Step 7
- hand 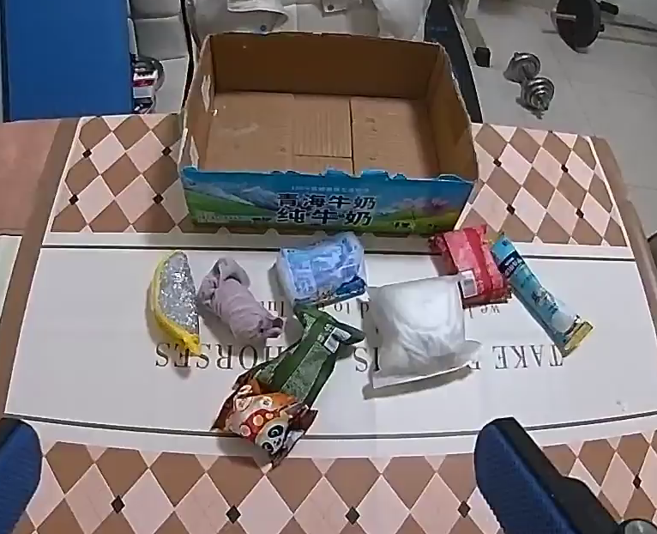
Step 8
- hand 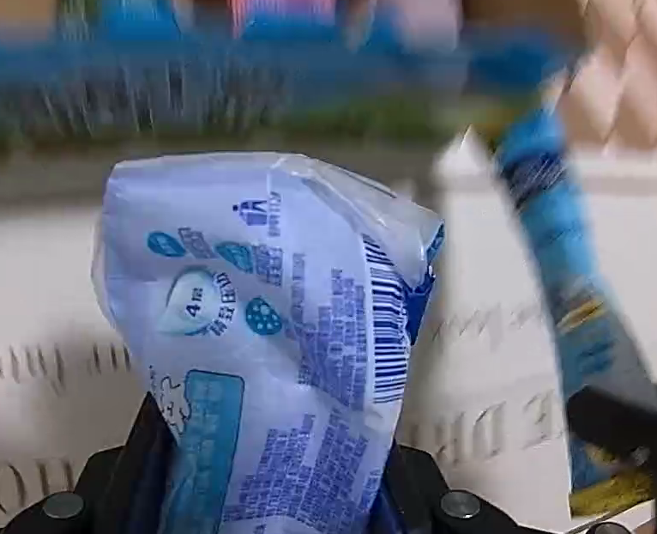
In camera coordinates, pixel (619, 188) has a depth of 35.2 centimeters.
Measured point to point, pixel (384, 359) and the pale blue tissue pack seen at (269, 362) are 1.9 centimeters apart.
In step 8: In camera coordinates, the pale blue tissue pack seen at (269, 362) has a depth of 8.6 centimeters.
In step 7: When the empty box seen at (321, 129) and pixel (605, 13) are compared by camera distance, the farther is pixel (605, 13).
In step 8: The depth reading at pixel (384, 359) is 8.8 centimeters.
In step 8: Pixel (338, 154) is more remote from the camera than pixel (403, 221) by 17.8 centimeters.
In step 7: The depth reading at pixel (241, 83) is 74.2 centimeters.
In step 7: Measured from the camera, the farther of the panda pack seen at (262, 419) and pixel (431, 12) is pixel (431, 12).
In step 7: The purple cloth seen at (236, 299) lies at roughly 55.5 centimeters from the camera.
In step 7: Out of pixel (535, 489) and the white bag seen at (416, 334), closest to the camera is pixel (535, 489).
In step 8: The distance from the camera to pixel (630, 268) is 34.9 centimeters.
